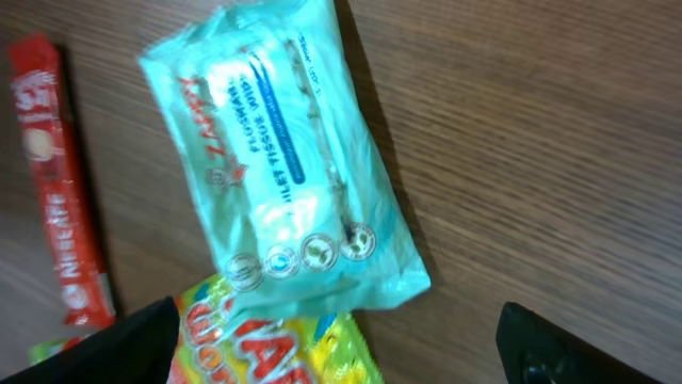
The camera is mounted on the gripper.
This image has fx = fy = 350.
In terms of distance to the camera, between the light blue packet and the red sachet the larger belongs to the red sachet.
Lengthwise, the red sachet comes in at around 154 millimeters.
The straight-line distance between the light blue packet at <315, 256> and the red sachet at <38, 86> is 167 millimeters.
